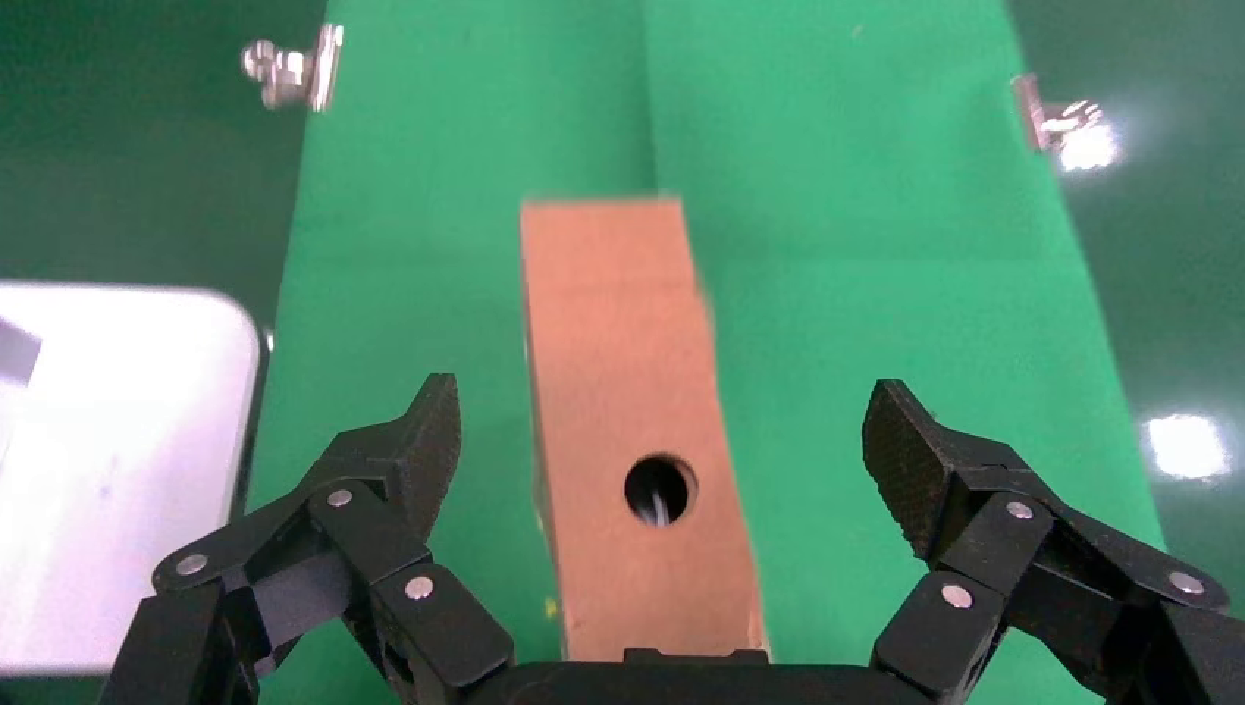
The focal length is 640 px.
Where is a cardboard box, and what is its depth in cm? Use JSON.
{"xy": [671, 561], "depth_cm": 16.2}
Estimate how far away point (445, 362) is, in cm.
45.6
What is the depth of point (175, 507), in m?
0.428
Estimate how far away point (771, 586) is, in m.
0.414
